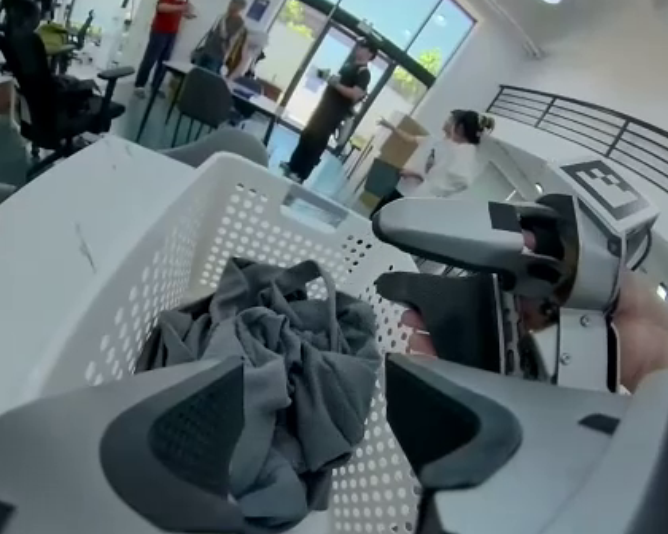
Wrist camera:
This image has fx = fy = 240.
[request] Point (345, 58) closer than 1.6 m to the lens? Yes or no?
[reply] No.
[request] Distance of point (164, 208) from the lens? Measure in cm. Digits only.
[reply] 13
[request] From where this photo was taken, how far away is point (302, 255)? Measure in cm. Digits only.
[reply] 32
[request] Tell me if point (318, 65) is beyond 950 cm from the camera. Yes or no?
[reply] No.
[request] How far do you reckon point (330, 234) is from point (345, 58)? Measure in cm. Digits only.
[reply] 546
